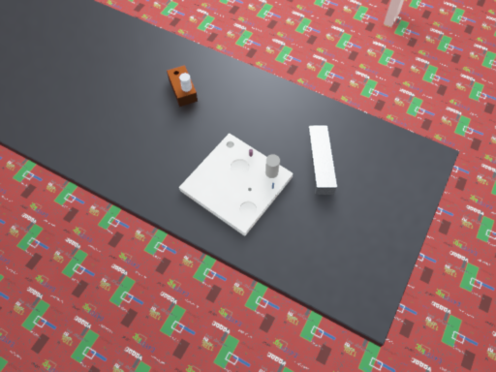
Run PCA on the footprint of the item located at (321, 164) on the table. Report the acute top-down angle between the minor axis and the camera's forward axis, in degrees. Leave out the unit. 90
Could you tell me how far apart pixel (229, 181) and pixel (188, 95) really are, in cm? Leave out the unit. 25.5
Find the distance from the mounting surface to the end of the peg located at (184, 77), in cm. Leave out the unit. 3.8
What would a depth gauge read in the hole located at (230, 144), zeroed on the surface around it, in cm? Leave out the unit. 1.3
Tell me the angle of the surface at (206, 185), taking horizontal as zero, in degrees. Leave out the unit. 0
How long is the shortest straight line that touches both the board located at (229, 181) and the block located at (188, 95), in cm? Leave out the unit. 13.6
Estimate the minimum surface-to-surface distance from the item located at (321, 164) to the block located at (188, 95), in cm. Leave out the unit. 28.7
